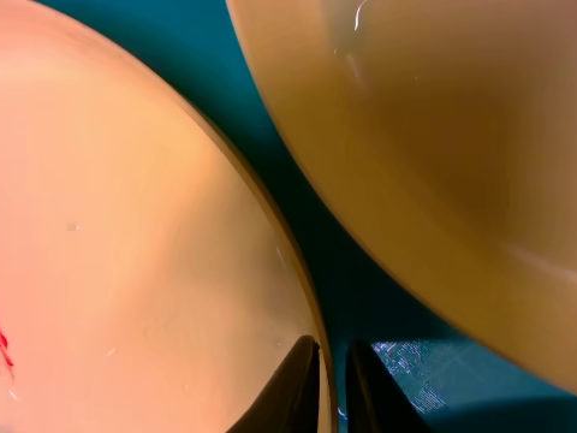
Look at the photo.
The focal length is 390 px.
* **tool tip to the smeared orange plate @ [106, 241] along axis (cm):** 3
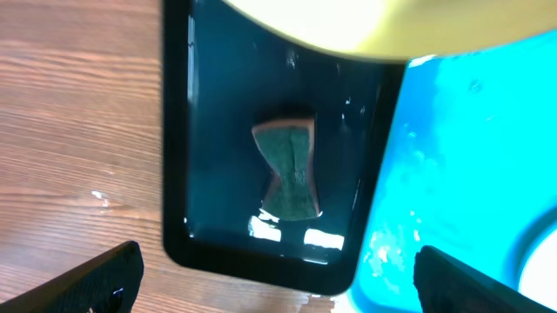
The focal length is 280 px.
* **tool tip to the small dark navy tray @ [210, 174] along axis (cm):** 18
